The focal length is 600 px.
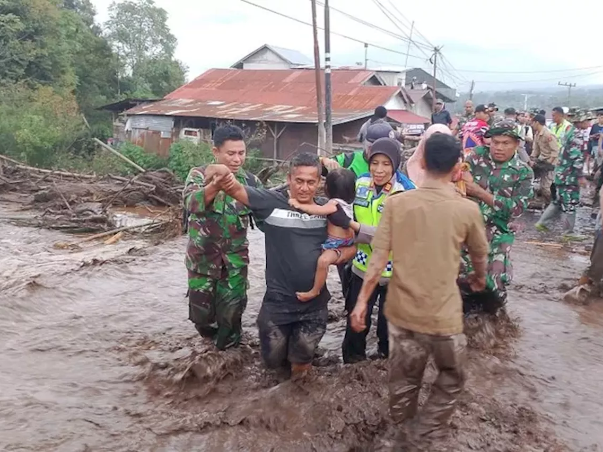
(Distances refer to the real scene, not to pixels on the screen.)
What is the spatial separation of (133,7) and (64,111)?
2303 cm

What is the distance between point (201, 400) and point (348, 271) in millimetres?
1479

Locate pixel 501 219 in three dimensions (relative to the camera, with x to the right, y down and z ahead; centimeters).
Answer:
(161, -5, 487)

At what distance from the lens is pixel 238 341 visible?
467 cm

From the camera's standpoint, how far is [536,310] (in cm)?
620

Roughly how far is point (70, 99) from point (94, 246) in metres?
26.5

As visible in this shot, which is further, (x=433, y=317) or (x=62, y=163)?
(x=62, y=163)

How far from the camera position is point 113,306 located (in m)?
6.19

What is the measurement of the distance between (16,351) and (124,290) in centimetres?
195

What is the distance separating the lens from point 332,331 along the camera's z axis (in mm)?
5555

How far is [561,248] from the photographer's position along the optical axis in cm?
885

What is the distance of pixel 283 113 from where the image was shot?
87.2 ft

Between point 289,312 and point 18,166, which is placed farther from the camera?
point 18,166

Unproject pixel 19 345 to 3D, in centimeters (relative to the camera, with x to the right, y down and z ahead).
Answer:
(-238, 101, 505)

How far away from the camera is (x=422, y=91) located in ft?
125

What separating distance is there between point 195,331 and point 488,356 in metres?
2.55

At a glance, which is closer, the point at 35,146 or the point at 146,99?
the point at 35,146

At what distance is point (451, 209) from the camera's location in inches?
119

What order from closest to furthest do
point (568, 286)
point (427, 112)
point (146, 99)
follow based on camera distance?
point (568, 286) < point (146, 99) < point (427, 112)

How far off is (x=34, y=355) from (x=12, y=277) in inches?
154

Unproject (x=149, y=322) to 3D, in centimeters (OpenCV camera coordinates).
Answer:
(-147, 93, 579)

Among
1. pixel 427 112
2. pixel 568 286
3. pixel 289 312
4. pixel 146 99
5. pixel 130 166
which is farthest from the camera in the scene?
pixel 427 112

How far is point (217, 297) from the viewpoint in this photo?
4.36 metres
